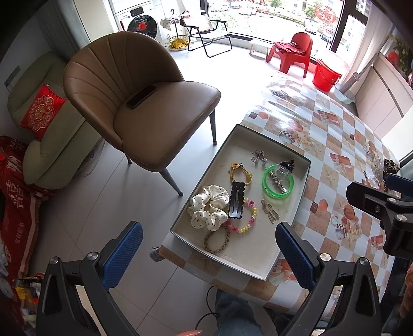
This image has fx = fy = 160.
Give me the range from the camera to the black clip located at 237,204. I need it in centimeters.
31.7 centimeters
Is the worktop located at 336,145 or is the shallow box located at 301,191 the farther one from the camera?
the worktop
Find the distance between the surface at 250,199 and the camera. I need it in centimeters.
33.6 centimeters
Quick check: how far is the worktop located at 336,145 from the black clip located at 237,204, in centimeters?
39.5 centimeters
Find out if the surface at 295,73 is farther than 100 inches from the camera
no
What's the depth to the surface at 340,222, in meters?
0.301 meters
